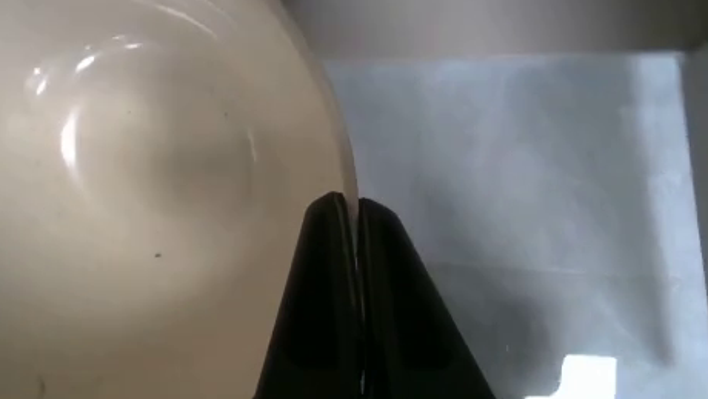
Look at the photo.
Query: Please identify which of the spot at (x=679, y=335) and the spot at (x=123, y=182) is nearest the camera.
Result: The spot at (x=123, y=182)
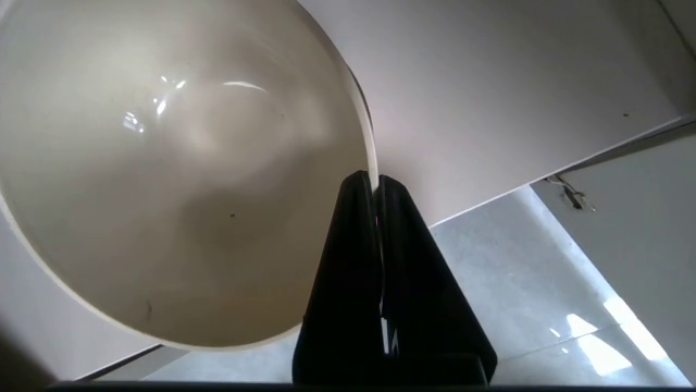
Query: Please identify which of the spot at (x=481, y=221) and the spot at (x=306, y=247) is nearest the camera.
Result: The spot at (x=306, y=247)
